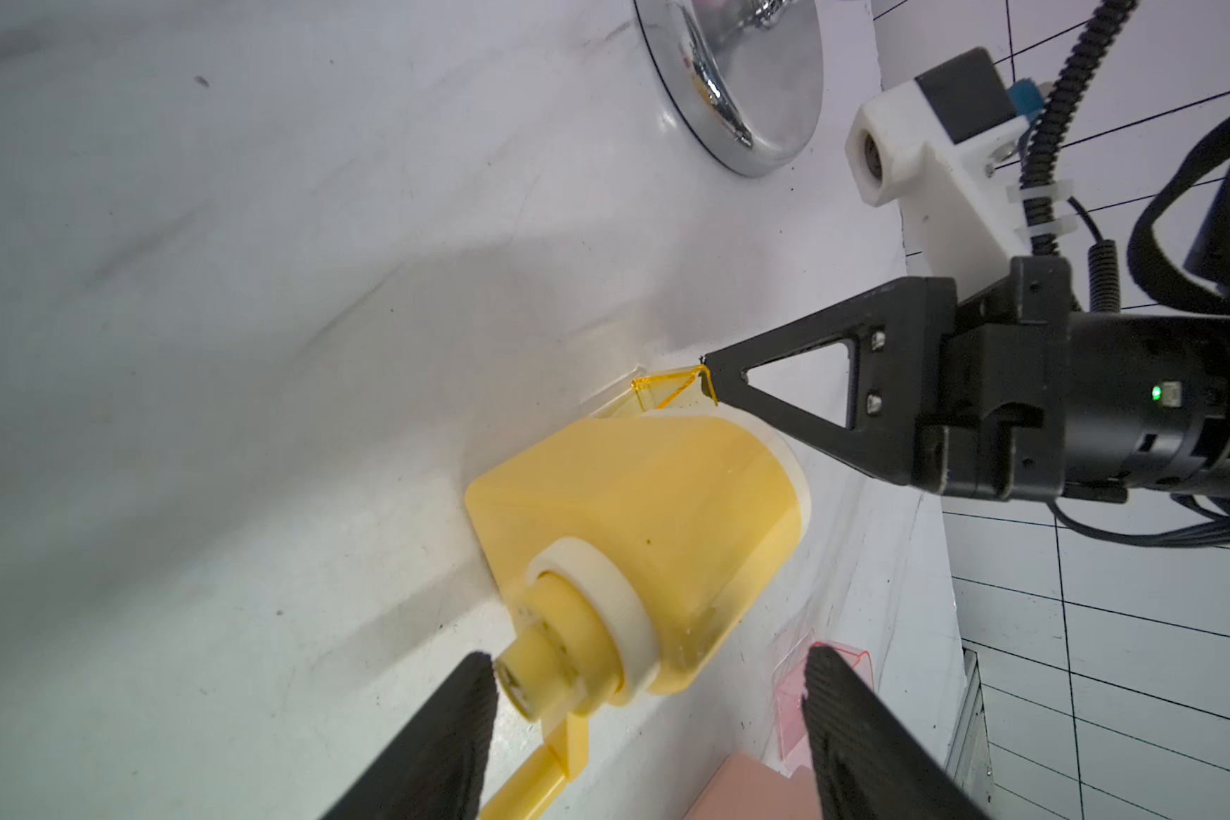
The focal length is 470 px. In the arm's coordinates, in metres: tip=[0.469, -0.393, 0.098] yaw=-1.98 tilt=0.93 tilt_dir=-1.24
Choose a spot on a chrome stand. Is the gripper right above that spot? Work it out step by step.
Chrome stand: pixel (736, 72)
Where the gripper would land: (622, 665)
Offset right in the image ~ 0.123 m
Offset up in the image ~ 0.215 m
Image right, in the arm's axes = (cos(yaw), sin(yaw)) = (cos(-1.98), sin(-1.98)) = (-0.398, -0.917)
Image up, in the arm's axes = (-sin(yaw), cos(yaw)) = (0.917, -0.398)
Move = offset right * image right + offset up * image up = 0.123 * (-0.398, -0.917) + 0.215 * (0.917, -0.398) = (0.148, -0.198) m
Goal = tip + move = (0.469, -0.393) + (0.148, -0.198) = (0.617, -0.591) m
Length of the move = sqrt(0.148**2 + (-0.198)**2) = 0.247 m
Lined up (within 0.02 m)? 0.247 >= 0.02, so no
